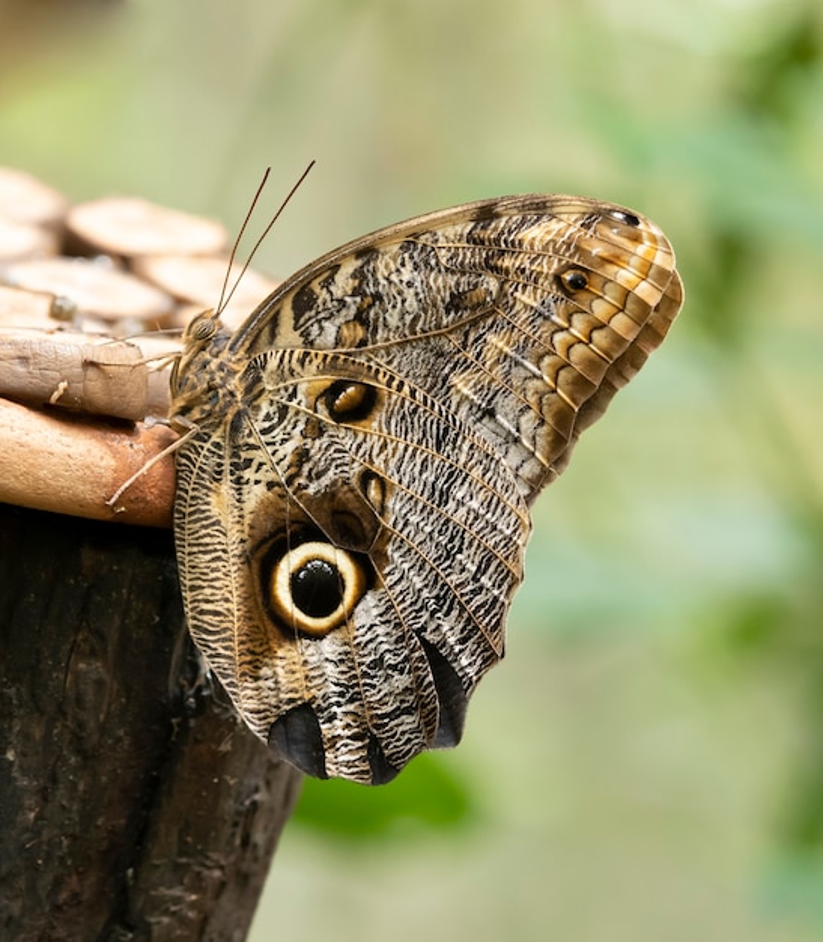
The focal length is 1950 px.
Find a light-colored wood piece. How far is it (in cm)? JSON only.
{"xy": [143, 227], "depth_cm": 37.6}
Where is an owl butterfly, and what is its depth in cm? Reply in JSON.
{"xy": [396, 462], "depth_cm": 30.5}
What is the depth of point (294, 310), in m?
0.308
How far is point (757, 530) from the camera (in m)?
0.487
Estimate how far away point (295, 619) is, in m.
0.302
